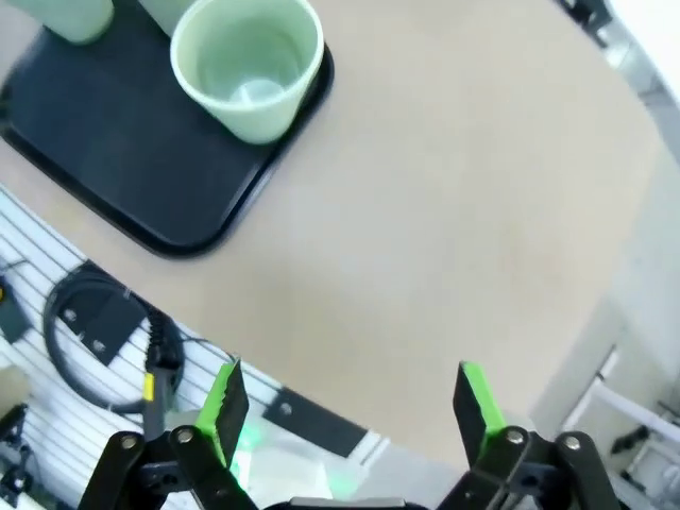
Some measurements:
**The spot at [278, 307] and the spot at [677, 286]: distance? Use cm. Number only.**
234.8

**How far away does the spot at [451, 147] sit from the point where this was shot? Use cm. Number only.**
37.9

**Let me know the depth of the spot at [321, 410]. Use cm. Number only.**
51.5

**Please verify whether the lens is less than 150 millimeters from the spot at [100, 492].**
yes

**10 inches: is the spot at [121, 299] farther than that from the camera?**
yes

